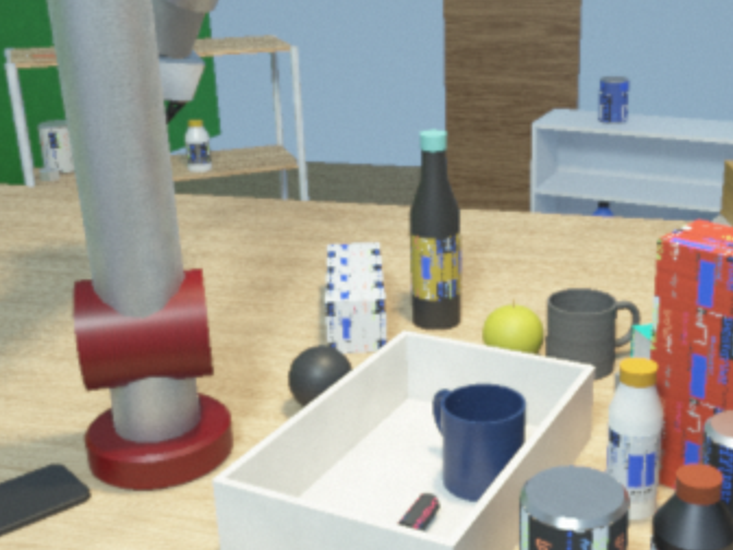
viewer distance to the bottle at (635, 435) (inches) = 31.0
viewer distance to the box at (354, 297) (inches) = 44.5
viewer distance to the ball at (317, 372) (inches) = 38.8
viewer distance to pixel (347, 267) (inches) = 48.1
